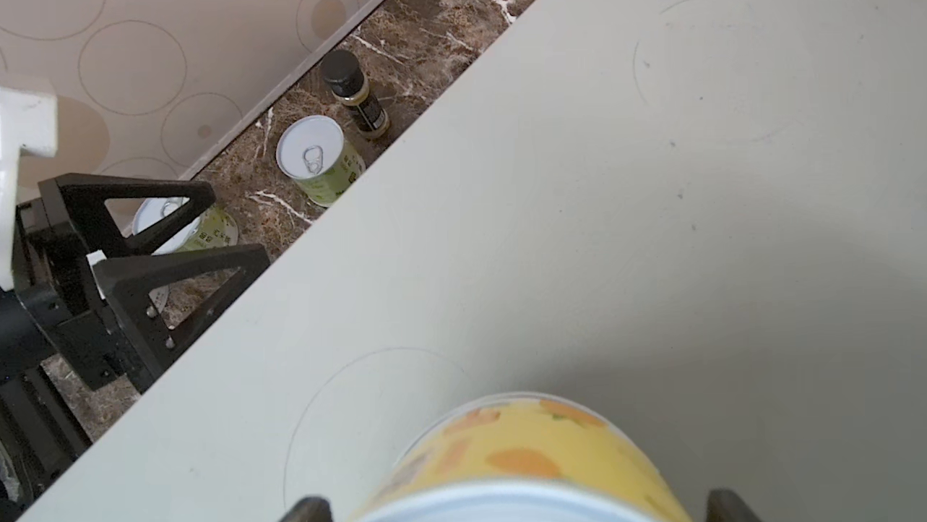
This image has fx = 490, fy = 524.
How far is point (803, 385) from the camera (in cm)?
13.1
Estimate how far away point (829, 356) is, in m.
0.133
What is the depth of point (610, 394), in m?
0.135
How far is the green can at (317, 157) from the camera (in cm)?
49.7
